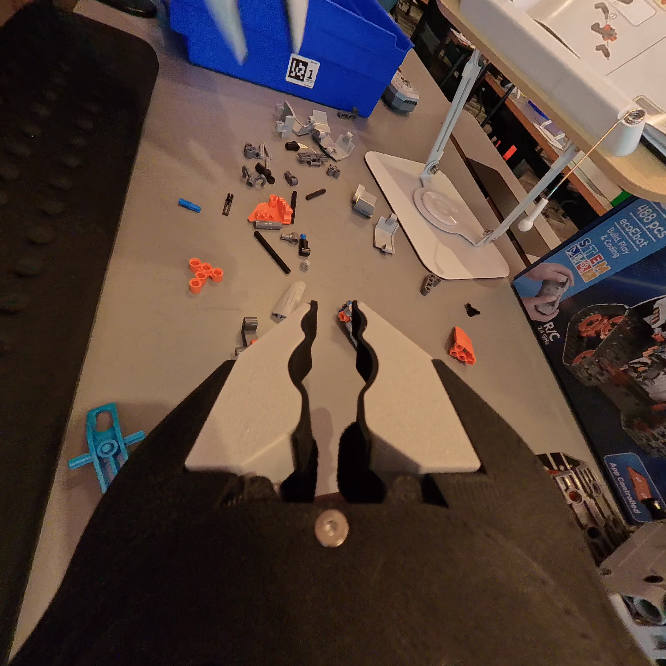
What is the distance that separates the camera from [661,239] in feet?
0.84

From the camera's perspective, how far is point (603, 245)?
295 mm

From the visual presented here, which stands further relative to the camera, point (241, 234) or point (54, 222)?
point (241, 234)

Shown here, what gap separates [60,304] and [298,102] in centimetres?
40.0

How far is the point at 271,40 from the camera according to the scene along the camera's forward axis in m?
0.33

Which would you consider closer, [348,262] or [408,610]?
[408,610]

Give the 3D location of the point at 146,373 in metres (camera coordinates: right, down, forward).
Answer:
(-0.106, 0.023, 0.163)

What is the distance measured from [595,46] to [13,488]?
448 millimetres

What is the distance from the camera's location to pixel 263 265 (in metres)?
0.23

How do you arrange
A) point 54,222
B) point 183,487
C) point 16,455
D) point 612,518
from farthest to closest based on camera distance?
point 54,222 → point 612,518 → point 16,455 → point 183,487

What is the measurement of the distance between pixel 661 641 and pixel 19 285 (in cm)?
29.1

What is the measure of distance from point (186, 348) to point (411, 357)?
14.4 cm

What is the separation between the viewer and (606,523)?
13.9 centimetres

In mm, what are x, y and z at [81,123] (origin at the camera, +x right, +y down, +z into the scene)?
(-178, -149, 202)

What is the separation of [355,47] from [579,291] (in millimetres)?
404

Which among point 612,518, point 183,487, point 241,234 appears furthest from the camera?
point 241,234

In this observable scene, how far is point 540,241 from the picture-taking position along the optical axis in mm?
503

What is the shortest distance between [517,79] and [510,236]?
0.852ft

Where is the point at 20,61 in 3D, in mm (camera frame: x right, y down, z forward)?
(-227, -198, 207)

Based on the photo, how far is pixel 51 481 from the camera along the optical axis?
0.412 ft

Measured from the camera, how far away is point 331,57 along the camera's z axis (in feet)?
1.20

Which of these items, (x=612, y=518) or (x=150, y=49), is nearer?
(x=612, y=518)

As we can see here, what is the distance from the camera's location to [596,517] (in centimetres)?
14.0
